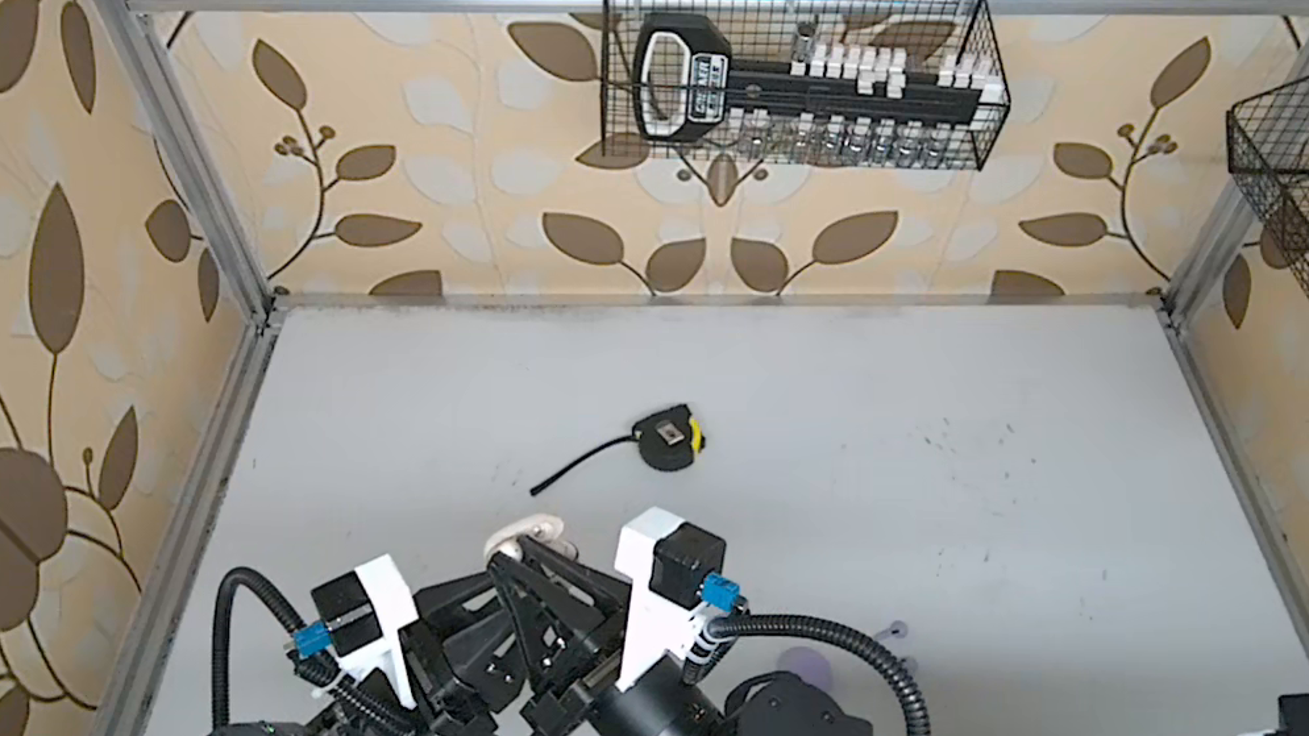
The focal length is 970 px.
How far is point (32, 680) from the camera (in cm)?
84.2
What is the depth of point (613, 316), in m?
1.217
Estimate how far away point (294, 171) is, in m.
1.112
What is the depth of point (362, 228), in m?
1.188
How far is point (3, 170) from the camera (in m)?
0.814
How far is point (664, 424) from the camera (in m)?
1.069
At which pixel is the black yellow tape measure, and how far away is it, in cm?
(670, 437), 105.1 cm
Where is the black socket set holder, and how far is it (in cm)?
(839, 103), 84.4 cm
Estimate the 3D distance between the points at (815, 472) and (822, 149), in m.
0.355
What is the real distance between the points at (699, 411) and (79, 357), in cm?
62.6
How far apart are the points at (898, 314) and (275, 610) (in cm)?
88.7
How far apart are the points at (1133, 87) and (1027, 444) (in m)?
0.399
